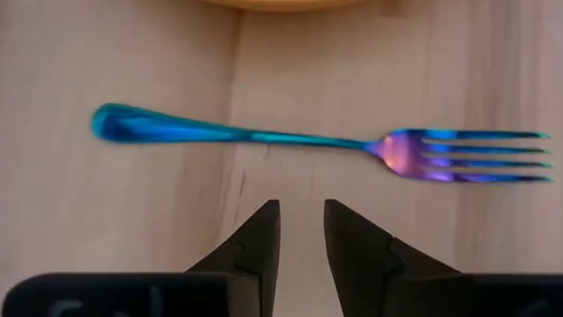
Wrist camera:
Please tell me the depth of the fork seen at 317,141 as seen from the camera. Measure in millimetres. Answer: 136 millimetres
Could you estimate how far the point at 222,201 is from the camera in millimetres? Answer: 135 millimetres
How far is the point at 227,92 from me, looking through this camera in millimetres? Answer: 142 millimetres
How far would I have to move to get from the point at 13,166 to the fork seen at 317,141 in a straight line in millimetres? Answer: 145 millimetres
